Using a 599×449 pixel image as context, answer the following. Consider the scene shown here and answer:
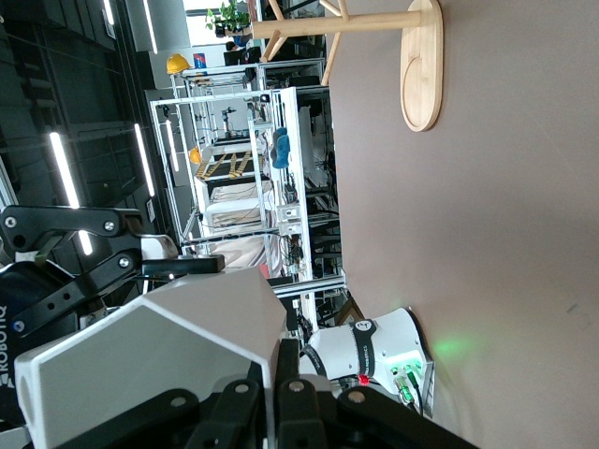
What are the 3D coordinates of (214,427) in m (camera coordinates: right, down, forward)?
(-0.022, 0.051, 0.091)

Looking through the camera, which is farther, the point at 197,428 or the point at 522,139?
the point at 522,139

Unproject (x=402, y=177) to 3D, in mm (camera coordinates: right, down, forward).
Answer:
(231, -111, 827)

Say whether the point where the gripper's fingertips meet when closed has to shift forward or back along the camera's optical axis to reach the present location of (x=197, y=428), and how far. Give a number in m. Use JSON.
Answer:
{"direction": "back", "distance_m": 0.072}

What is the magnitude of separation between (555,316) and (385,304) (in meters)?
0.663

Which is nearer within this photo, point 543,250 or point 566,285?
point 566,285

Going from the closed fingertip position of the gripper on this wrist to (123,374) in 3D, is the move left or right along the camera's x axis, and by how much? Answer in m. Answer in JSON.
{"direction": "left", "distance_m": 0.066}

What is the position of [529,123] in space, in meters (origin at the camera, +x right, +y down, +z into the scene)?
(0.274, -0.123, 0.432)

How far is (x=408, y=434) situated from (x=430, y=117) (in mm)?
631

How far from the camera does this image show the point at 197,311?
0.148m

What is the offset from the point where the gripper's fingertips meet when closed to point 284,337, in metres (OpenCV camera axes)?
(0.003, -0.008, 0.003)

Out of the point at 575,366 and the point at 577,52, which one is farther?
the point at 575,366

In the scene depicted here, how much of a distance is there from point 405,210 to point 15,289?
743 millimetres

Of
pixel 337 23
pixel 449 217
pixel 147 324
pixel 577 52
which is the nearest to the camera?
pixel 147 324

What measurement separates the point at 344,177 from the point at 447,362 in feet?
2.545

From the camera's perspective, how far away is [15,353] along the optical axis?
0.228 m

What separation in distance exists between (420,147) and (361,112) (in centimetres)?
37.1

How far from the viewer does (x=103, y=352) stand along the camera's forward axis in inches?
5.73

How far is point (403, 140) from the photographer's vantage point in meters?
0.793

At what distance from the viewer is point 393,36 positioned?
76.7 cm

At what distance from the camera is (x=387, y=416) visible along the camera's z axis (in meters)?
0.100

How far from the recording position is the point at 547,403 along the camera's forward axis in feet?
1.530

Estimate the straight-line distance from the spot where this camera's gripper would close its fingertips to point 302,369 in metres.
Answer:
0.677

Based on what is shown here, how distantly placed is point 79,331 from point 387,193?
2.796ft

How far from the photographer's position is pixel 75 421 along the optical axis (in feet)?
0.459

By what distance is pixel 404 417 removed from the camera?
0.099 m

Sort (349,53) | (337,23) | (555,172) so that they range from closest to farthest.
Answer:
(555,172) → (337,23) → (349,53)
